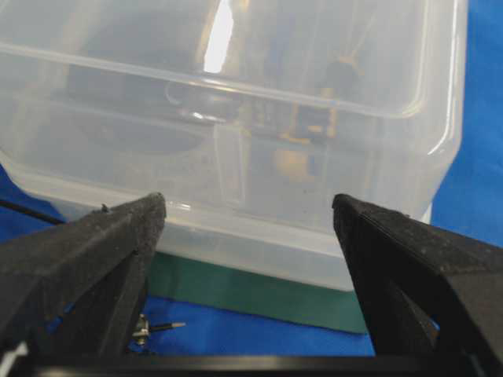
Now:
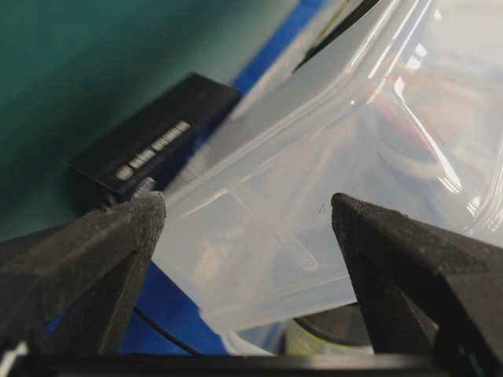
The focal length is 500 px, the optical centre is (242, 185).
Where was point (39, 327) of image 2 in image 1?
on the gripper
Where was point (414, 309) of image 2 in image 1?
on the gripper
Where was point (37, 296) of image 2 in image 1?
on the gripper
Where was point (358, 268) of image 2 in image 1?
on the gripper
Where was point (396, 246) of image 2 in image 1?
on the gripper
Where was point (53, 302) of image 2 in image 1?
on the gripper
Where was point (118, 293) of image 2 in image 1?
on the gripper
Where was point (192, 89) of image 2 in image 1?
out of view
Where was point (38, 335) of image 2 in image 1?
on the gripper
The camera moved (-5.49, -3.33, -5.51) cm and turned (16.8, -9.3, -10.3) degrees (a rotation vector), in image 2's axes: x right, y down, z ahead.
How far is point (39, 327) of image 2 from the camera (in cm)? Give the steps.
In image 1: it moves with the camera, so can't triangulate
Depth ≈ 9.0 cm
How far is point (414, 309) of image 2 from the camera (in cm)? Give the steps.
In image 1: it moves with the camera, so can't triangulate
Depth ≈ 12.9 cm
